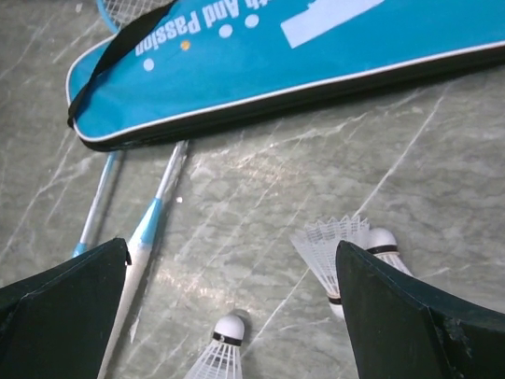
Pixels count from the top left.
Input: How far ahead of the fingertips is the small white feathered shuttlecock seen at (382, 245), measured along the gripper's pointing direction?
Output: 78 mm
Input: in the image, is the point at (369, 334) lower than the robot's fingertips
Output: Yep
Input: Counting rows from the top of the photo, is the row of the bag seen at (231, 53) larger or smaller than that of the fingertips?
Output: Smaller
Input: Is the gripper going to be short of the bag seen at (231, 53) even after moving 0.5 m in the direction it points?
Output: Nope
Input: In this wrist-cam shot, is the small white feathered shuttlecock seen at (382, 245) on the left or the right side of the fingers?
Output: Right
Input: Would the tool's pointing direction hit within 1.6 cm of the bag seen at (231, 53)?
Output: Nope
